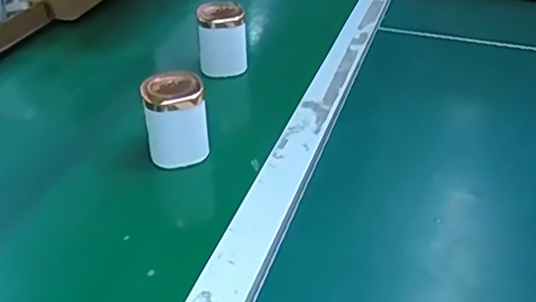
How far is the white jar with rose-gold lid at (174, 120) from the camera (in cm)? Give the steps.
Endpoints: (168, 71), (184, 168)
Actual size ~ 8.9 cm
Apparent size = sqrt((184 - 168)**2 + (168 - 71)**2) = 98 px
Focal length ~ 590 px
Depth = focal length * actual size / apparent size = 590 * 8.9 / 98 = 53.6 cm
